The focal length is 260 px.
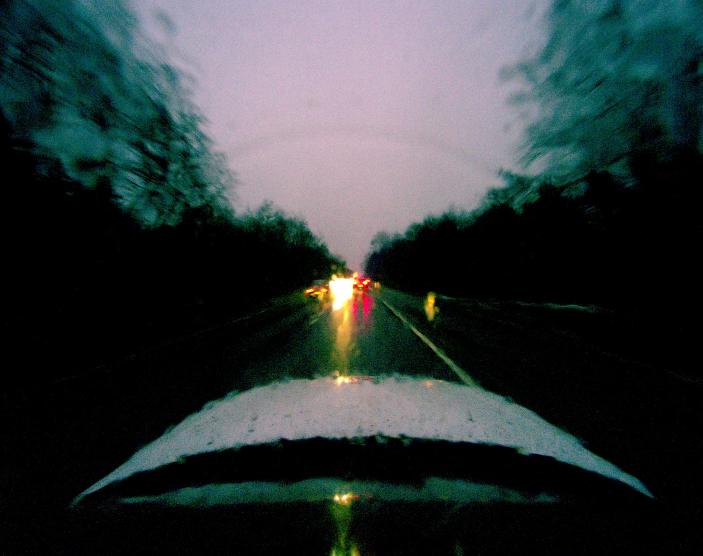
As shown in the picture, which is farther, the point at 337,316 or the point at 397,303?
the point at 397,303

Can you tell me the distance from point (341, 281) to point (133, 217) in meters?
39.9

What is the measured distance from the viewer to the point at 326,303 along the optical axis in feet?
73.3

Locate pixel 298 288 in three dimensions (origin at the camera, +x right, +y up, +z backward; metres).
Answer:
(-9.67, -2.01, -44.20)

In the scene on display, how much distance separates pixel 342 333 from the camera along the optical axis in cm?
753

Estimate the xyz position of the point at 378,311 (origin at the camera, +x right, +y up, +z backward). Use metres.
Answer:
(0.99, -1.58, -11.99)

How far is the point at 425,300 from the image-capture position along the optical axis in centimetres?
952

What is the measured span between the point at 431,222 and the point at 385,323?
24025mm

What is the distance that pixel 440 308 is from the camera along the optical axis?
9301 millimetres

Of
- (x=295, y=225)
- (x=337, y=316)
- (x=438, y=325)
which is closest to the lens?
(x=438, y=325)

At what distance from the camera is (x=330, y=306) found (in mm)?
22474

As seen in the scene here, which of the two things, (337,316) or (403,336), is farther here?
(337,316)

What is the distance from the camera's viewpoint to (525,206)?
14.3 m

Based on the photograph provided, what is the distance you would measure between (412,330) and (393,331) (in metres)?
0.69

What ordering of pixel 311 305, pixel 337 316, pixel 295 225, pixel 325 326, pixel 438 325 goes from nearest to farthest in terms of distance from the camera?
pixel 325 326
pixel 438 325
pixel 337 316
pixel 311 305
pixel 295 225

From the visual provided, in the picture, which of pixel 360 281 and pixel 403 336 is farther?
pixel 360 281

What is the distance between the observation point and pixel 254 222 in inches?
1627

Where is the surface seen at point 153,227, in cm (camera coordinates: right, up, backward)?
(-1099, 264, -1428)

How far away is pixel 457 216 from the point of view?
25.4 m

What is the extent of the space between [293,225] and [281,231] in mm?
3253

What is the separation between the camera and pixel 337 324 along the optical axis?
29.3 feet

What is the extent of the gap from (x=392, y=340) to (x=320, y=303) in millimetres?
16159

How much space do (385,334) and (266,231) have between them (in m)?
34.7
